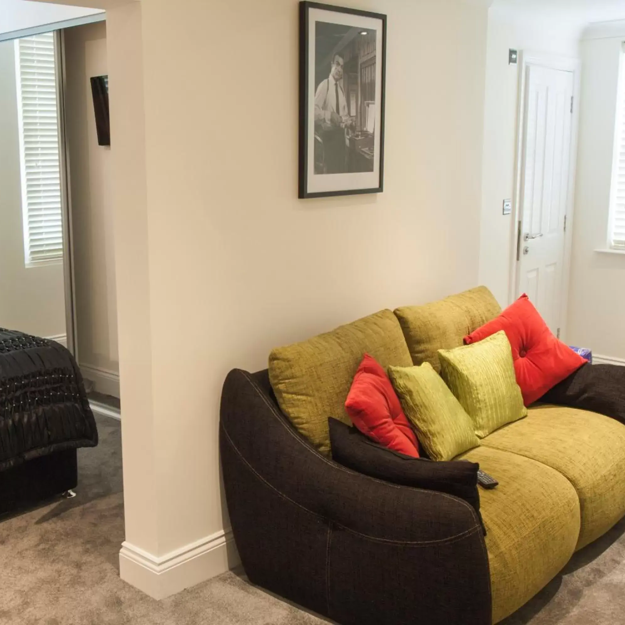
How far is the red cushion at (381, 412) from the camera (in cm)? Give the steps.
Edges: (364, 353), (415, 457)
Real size ≈ 38.6 cm
Size in pixels = √((415 - 364)² + (457 - 353)²) = 116 px
Focal length ≈ 830 px
Distance from the camera = focal length · real size / size in pixels = 830 · 38.6 / 116 = 276.2 cm
